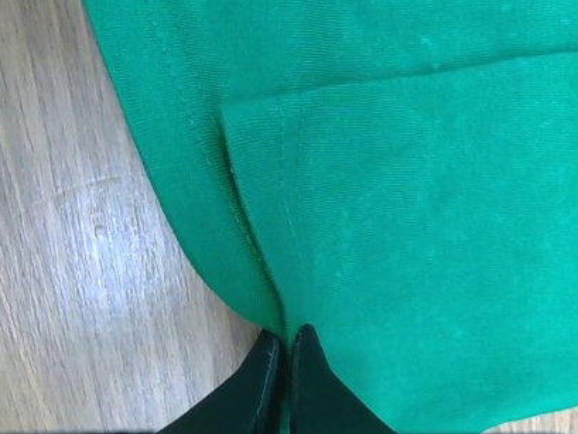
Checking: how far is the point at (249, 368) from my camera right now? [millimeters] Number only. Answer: 110
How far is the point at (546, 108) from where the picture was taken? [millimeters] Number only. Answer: 158
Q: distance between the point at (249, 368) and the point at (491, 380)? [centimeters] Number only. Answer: 10.3
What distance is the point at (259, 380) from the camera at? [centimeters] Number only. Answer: 10.2
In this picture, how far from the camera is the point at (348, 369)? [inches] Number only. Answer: 6.7
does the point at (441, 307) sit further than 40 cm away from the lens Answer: no
